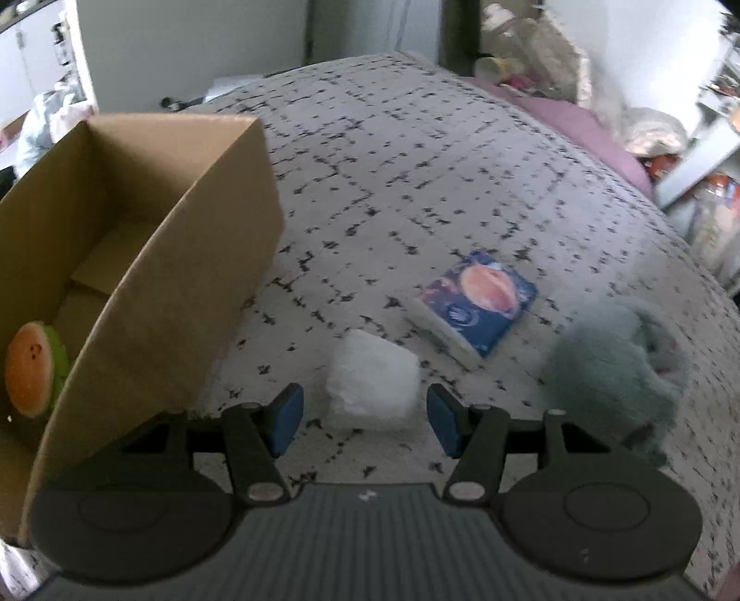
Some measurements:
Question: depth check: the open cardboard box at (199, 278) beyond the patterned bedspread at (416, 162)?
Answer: no

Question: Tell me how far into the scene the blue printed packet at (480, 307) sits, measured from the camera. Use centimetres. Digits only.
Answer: 18.6

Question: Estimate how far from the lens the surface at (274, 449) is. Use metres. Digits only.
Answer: 0.091

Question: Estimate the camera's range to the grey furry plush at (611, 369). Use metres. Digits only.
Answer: 0.125

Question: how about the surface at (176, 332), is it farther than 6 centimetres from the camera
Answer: yes

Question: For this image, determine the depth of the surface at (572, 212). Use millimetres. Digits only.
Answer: 281

